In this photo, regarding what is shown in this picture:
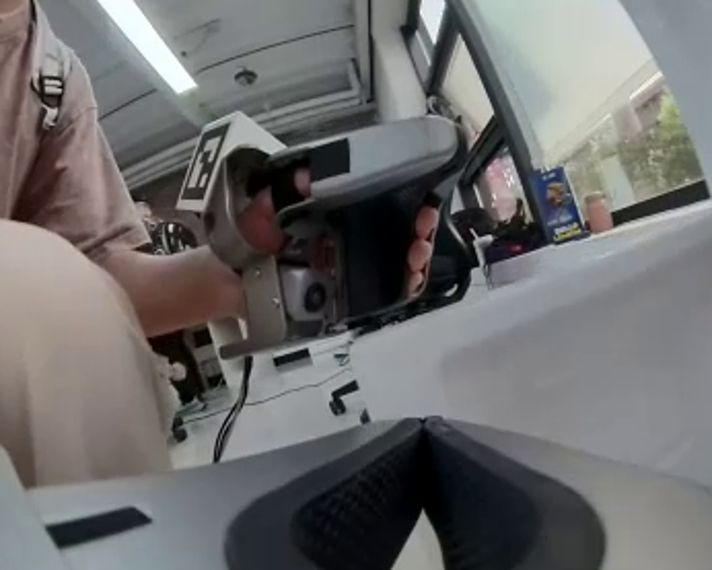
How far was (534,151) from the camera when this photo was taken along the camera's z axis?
1196mm

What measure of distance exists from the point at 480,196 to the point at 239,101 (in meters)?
2.839

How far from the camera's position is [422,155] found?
0.136 metres

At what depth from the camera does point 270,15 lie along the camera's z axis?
2.127m

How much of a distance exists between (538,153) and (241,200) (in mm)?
1454

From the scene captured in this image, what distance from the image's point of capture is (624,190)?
87.0cm

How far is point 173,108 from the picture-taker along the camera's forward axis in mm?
2922

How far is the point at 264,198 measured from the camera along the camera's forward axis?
177 millimetres

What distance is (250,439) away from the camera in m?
1.411

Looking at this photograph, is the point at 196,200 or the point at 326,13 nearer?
the point at 196,200

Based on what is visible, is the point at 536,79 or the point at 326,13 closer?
the point at 536,79

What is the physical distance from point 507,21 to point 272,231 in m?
1.595

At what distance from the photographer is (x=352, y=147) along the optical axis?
14.5 cm

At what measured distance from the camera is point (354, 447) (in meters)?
0.088

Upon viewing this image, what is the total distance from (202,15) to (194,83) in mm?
593

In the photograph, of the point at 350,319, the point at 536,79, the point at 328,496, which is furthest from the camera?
the point at 536,79

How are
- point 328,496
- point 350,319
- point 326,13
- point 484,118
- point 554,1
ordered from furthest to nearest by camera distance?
point 326,13, point 484,118, point 554,1, point 350,319, point 328,496

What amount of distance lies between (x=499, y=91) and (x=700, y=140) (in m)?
1.448

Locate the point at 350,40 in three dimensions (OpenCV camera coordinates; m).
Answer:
(-0.150, -2.385, 2.589)

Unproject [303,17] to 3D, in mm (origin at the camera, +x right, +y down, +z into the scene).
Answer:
(-564, -2289, 2218)

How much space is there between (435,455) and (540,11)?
1.464 m

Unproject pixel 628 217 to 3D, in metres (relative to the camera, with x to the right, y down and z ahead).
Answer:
(0.882, -0.218, 0.762)

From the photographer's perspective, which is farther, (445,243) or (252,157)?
(445,243)
